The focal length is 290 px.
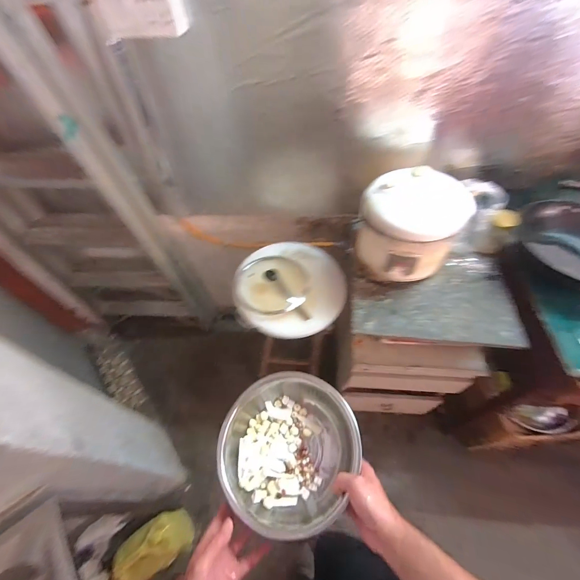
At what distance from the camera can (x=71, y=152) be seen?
2.486 feet

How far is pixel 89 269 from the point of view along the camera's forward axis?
1.463 m

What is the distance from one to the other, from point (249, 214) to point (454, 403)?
1.282 m

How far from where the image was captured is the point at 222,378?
1.623 m

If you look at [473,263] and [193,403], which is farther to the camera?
[193,403]

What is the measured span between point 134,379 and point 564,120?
1962 mm

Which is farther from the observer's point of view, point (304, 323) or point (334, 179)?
point (334, 179)

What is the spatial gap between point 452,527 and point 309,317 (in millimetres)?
1202

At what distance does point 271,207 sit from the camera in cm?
122.0

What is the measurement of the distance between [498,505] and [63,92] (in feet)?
7.055

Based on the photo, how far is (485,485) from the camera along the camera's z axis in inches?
51.23

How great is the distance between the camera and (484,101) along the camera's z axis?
81.5 cm

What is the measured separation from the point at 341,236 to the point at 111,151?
841mm

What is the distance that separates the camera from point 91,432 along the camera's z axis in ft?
2.389

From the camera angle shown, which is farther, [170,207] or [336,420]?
[170,207]

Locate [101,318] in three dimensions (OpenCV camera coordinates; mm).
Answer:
(-1034, 155, 1578)

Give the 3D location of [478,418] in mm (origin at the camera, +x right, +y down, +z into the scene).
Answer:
(855, 585, 1311)

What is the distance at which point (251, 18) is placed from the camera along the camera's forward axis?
0.749 m

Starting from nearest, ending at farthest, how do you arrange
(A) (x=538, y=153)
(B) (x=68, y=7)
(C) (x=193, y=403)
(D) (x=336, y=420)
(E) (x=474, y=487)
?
(D) (x=336, y=420) → (B) (x=68, y=7) → (A) (x=538, y=153) → (E) (x=474, y=487) → (C) (x=193, y=403)

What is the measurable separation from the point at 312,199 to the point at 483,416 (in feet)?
4.027

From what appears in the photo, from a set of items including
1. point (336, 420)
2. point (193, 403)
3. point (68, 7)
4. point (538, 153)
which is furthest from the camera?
point (193, 403)

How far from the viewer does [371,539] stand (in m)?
0.390

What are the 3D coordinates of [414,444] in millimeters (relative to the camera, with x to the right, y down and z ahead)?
(598, 739, 1382)
